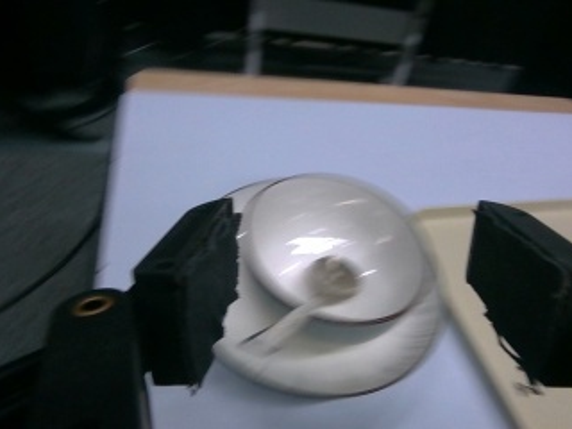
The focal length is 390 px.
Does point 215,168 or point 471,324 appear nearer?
point 471,324

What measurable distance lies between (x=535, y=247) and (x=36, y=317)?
3.300 ft

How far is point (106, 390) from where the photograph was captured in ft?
0.177

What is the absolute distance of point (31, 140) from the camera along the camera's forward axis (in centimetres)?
126.9

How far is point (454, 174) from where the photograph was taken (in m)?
0.420

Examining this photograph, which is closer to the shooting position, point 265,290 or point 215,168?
point 265,290

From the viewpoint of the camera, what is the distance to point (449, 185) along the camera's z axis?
40.5 centimetres

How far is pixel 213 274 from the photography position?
3.30 inches

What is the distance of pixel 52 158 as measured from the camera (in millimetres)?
1228

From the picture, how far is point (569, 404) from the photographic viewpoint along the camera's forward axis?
0.786 ft

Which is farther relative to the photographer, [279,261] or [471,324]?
[471,324]

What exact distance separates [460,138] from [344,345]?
0.375m

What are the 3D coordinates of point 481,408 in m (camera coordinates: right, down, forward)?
(0.124, 0.123, 0.234)

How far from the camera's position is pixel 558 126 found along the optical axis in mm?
568

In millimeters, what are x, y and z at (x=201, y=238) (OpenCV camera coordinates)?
(-17, 5, 82)

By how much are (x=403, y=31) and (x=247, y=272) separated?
179.0cm

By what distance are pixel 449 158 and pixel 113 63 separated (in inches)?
52.58

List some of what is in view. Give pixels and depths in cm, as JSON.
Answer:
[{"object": "spoon", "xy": [336, 283], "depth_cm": 22.3}]
